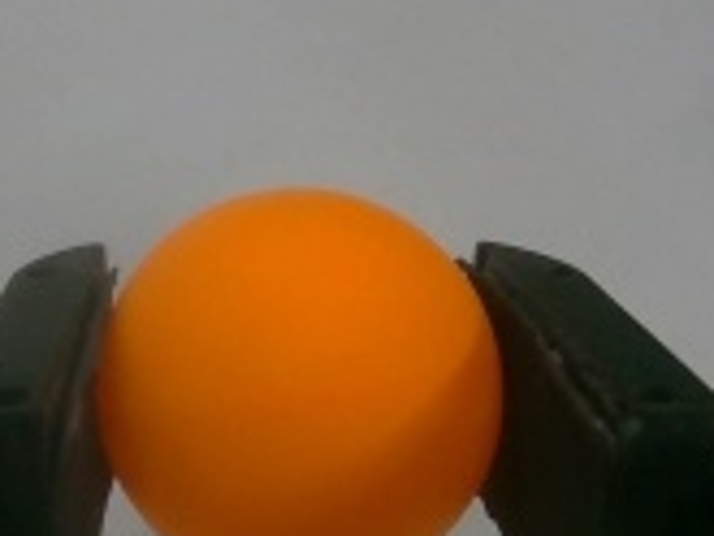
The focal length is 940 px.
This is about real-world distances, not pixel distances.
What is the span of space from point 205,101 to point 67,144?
0.036m

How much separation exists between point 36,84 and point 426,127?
9.4cm

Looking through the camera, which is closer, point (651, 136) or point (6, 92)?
point (6, 92)

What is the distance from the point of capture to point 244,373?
0.068 m

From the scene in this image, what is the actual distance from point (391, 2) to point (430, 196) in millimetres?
65

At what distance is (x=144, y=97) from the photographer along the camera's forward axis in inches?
8.07

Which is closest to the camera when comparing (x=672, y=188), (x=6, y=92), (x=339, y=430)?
(x=339, y=430)

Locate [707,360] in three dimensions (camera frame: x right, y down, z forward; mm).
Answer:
(77, 21, 226)

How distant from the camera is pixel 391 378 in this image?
0.233ft

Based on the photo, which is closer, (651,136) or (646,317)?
(646,317)

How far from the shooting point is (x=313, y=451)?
69 mm

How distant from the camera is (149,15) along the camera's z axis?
219 millimetres

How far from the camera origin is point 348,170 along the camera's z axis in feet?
0.710

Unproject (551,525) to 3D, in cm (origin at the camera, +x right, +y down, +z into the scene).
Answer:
(1.5, 2.1, 7.9)

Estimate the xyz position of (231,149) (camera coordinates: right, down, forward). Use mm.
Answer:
(-28, -26, 206)

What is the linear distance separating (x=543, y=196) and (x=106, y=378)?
172 millimetres

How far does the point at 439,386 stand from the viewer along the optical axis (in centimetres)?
7.4

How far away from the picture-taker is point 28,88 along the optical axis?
194 mm

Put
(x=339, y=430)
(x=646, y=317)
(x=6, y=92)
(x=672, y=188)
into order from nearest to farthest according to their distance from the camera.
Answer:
(x=339, y=430)
(x=6, y=92)
(x=646, y=317)
(x=672, y=188)

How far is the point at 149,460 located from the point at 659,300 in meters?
0.179

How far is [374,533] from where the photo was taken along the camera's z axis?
0.243 feet
